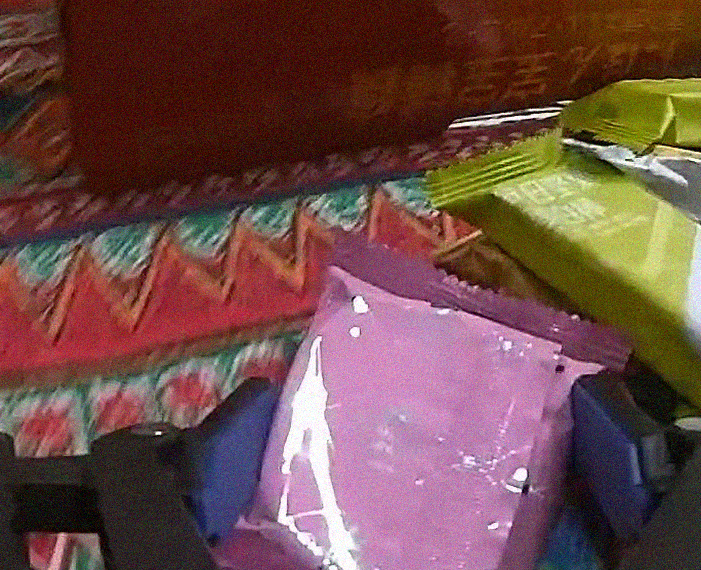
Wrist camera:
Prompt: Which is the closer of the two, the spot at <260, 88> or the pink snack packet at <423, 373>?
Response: The pink snack packet at <423, 373>.

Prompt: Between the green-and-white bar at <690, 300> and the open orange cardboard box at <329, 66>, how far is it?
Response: Around 12.9 centimeters.

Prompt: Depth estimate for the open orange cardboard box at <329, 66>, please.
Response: Around 22.9 centimeters.

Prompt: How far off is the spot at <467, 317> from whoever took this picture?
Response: Around 15.0 centimeters.

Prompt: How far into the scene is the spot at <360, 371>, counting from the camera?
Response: Around 14.2 centimeters.

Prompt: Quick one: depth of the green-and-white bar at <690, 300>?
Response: Around 16.2 centimeters.

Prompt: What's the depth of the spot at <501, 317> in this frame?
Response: Around 15.1 centimeters.

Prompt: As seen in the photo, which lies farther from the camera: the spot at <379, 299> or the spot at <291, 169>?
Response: The spot at <291, 169>.

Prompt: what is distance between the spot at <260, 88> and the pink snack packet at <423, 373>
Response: Around 12.0 centimeters.

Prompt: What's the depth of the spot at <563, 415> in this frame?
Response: Around 13.7 centimeters.

